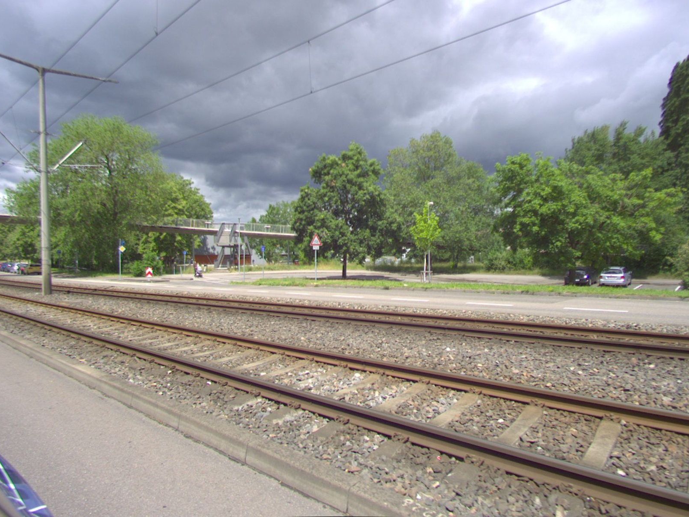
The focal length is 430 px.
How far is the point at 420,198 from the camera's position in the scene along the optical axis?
4381cm

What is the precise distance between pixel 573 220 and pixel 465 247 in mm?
23372

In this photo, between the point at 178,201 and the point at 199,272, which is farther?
the point at 178,201

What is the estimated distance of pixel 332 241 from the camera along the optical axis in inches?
1354

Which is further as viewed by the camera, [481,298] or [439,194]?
[439,194]

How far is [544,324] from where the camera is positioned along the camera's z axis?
26.8 ft

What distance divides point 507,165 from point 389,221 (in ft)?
57.2

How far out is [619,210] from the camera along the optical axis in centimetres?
2363

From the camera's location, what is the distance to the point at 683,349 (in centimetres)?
566

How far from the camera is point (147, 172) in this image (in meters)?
49.2

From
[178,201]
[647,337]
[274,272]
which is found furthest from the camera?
[178,201]

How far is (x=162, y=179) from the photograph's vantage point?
51.7 m

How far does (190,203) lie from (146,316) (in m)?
73.2

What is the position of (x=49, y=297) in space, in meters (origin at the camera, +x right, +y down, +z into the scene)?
(-13.04, 1.65, 18.97)

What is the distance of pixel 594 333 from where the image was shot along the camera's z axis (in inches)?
301

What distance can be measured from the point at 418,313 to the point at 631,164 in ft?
107

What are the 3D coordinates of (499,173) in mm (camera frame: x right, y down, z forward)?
(7918, -4215, 21878)

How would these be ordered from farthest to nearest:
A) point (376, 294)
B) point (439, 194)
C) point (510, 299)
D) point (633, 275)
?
point (439, 194) > point (633, 275) > point (376, 294) > point (510, 299)

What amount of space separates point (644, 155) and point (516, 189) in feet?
66.3

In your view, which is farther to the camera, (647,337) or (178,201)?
(178,201)

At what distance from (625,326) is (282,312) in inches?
285

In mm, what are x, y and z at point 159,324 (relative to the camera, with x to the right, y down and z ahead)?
(-4168, 1446, 9680)

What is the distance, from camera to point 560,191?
64.1 ft
